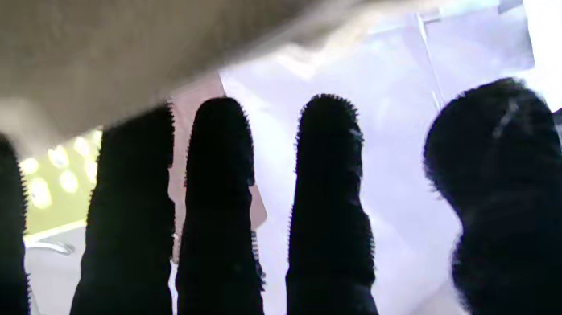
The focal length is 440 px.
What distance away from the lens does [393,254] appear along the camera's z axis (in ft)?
2.574

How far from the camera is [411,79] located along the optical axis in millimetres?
850

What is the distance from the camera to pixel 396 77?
2.716 ft

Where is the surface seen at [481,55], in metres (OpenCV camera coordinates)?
(0.424, -0.222, 0.999)

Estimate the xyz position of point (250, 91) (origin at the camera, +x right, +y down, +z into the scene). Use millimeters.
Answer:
(-48, -100, 655)

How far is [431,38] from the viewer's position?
90.9 centimetres

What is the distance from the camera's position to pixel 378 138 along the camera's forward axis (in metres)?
0.779

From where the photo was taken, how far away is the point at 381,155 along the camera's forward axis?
0.780 metres

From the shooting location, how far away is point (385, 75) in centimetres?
81.2

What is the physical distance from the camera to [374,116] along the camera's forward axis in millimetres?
781

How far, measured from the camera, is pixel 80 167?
0.838 ft

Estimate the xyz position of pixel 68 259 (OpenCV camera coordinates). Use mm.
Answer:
(-231, 112, 463)
